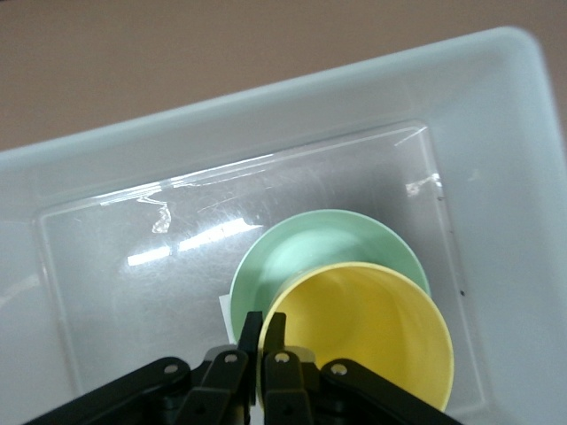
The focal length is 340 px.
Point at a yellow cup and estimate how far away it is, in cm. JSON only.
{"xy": [359, 312], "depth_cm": 20.8}
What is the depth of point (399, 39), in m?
0.252
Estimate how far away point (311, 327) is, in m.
0.219
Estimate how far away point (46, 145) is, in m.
0.155
